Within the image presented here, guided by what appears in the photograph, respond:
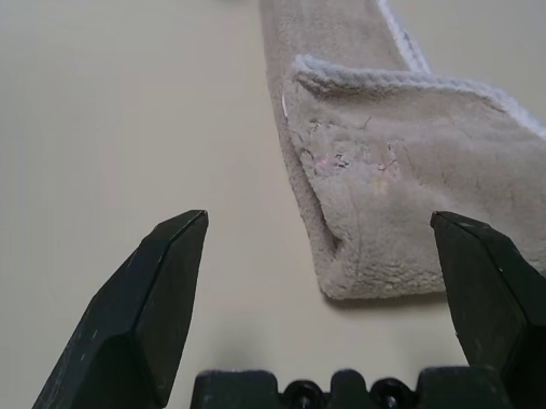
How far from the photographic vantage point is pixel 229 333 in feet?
0.54

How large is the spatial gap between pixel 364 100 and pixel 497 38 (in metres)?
0.23

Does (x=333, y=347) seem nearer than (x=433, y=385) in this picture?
No

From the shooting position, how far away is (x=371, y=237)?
17.5 centimetres

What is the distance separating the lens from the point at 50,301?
0.16 meters

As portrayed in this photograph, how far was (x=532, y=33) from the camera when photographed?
0.39m

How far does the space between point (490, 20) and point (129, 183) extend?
370 millimetres

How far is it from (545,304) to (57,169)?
0.20m

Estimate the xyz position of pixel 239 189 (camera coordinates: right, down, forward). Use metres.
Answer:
(-0.016, -0.007, 0.209)

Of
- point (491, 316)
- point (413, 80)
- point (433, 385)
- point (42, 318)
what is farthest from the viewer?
point (413, 80)

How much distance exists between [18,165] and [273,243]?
12.4cm

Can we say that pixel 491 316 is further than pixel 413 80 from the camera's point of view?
No

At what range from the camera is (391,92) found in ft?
0.70

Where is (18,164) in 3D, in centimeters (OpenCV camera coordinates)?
(-11.9, -1.9, 19.7)

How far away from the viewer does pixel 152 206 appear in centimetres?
19.5

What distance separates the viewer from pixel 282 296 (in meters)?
0.18

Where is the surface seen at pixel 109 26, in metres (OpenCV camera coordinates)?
(-0.110, -0.120, 0.283)

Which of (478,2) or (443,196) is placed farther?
(478,2)

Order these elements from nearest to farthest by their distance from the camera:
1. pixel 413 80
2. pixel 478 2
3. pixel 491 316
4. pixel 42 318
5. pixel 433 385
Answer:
pixel 433 385 → pixel 491 316 → pixel 42 318 → pixel 413 80 → pixel 478 2

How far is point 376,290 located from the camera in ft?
0.58

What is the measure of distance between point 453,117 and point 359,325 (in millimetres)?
115

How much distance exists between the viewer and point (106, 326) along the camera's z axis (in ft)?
0.25
